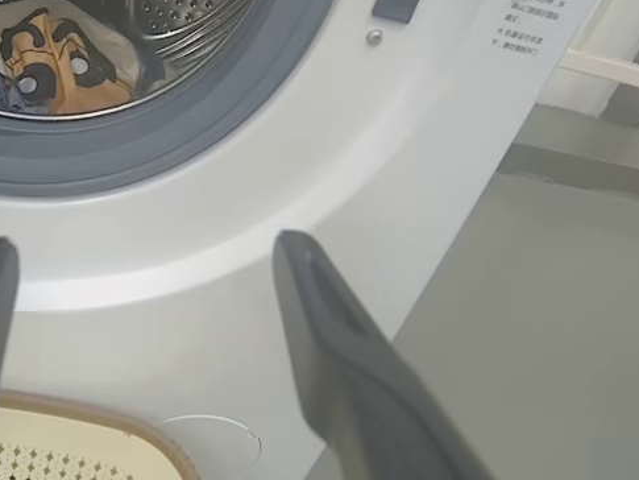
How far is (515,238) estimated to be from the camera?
3.641 ft

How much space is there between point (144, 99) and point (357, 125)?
124 millimetres

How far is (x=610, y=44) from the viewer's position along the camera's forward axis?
1415mm

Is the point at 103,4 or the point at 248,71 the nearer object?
the point at 248,71

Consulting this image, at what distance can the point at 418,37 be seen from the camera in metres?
0.34

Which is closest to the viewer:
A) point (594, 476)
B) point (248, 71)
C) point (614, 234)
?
point (248, 71)

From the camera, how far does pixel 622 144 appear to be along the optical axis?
147.6 centimetres

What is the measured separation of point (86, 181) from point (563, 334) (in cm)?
75.6

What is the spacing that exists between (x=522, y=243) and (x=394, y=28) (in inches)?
32.18

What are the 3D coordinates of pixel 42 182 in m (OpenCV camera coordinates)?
(-0.156, -0.030, 0.348)

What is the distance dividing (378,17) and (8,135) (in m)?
0.22

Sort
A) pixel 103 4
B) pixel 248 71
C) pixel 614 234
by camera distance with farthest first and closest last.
pixel 614 234 → pixel 103 4 → pixel 248 71

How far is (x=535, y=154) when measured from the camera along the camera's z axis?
4.324 feet

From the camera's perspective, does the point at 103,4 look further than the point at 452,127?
Yes

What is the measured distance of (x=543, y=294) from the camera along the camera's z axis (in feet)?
3.31

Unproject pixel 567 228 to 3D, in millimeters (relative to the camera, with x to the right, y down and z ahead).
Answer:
(402, -24, 1190)

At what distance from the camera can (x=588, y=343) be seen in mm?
952

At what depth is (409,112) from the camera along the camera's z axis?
0.36m

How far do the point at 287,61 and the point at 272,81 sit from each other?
13mm

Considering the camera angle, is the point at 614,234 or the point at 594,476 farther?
the point at 614,234

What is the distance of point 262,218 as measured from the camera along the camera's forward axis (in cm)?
39.2

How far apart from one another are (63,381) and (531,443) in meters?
0.53

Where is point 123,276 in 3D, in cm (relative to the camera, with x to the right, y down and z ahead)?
(-12.1, 2.5, 39.7)
